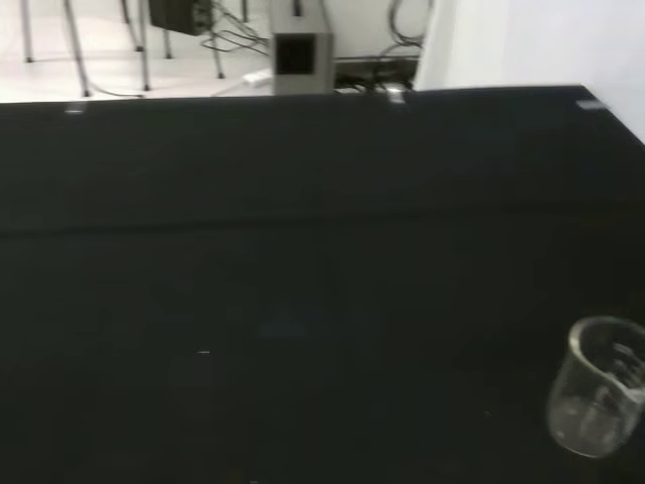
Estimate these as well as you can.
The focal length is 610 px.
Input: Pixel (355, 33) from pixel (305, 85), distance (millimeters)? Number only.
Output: 513
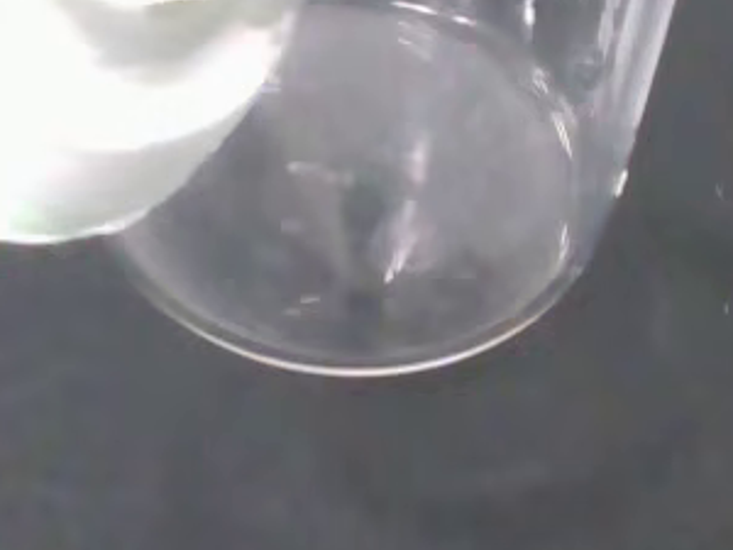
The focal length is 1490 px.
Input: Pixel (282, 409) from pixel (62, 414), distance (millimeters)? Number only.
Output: 28
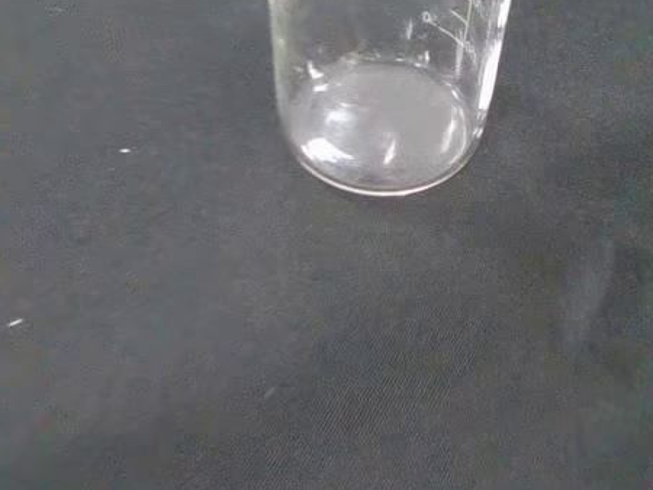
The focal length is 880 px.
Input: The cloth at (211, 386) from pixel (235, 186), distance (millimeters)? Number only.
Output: 69
